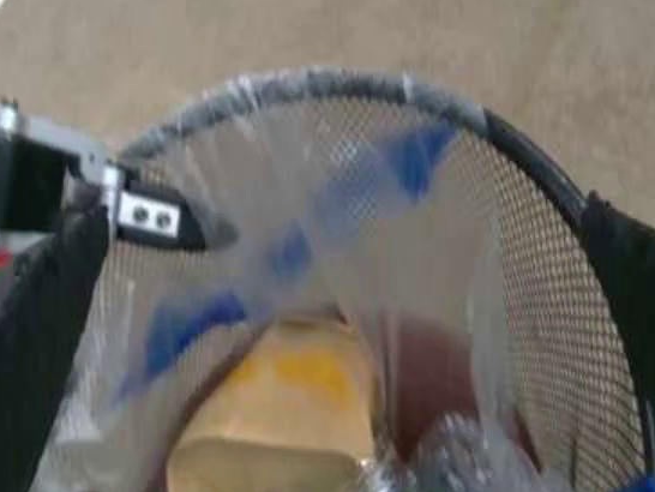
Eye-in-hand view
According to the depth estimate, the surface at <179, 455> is 286mm from the camera.
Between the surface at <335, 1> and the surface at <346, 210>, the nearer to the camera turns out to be the surface at <346, 210>.
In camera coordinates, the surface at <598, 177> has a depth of 813mm.
